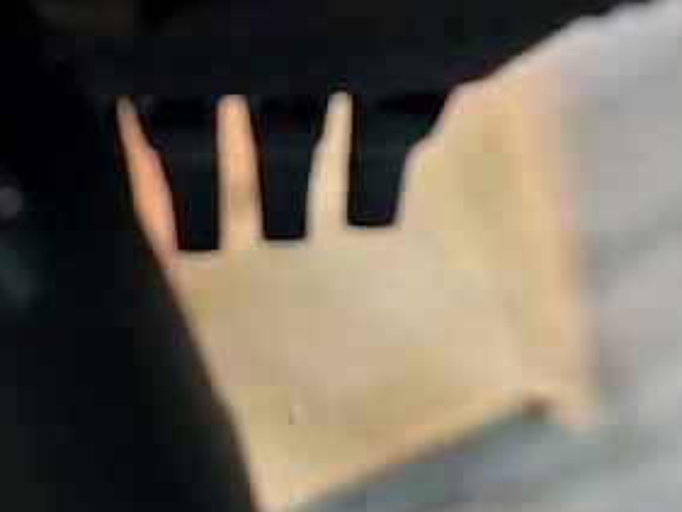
Is the spot at pixel (202, 452) in excess of 2 inches from the lens?

Yep.

Is the spot at pixel (404, 149) located more distant from the camera compared to the spot at pixel (110, 122)?

Yep.

how far away is the spot at pixel (416, 251) from the camera in this shot
(in inches)

12.6 inches.

The spot at pixel (302, 197) or the spot at pixel (389, 37), which one's closer?

The spot at pixel (389, 37).

Give the 3D distance separating the spot at pixel (251, 18) and the spot at pixel (389, 37). (in inches)

0.5 inches.

need distance the spot at pixel (202, 452) to the spot at pixel (416, 251)
(in inches)

10.4 inches.

the spot at pixel (251, 18) further than 4.7 inches from cam

Nope.

